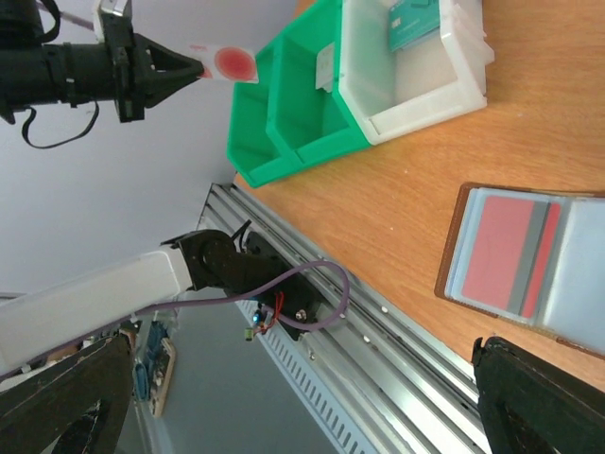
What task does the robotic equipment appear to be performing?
A robotic gripper appears to be moving or sorting a card.
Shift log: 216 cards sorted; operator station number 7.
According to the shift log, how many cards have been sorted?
The shift log states that 216 cards have been sorted.
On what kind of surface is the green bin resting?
On a wooden tabletop
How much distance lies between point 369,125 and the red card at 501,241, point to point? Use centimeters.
16.6 cm.
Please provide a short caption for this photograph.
Robot workspace with bins and cards
